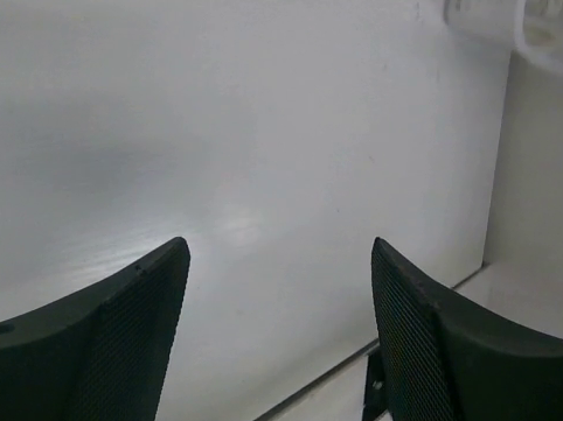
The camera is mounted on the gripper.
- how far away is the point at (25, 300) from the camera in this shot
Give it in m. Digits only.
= 0.282
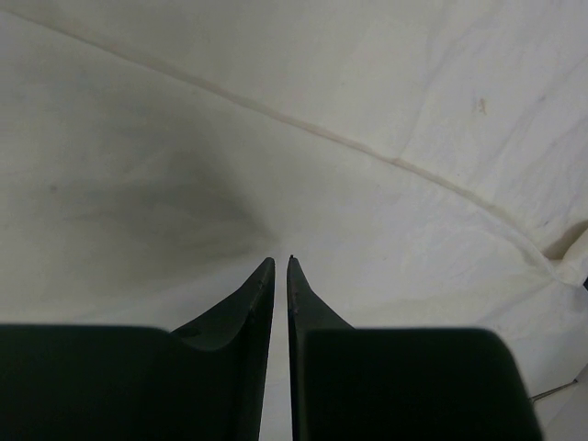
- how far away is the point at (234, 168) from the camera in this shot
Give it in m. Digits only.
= 0.136
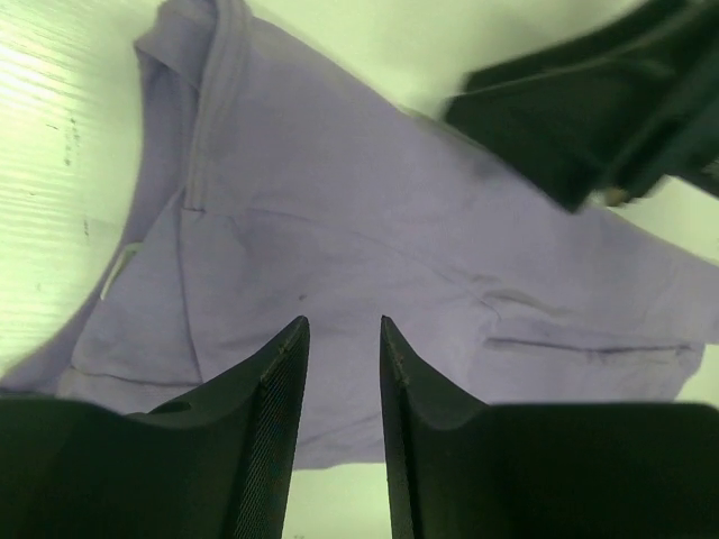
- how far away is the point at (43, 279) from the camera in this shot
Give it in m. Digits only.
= 0.195
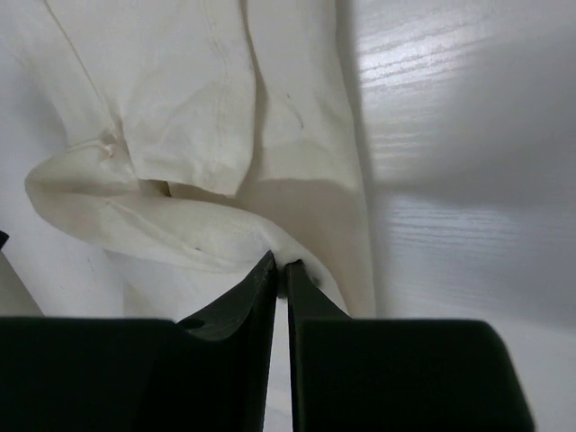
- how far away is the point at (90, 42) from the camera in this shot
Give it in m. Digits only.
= 0.205
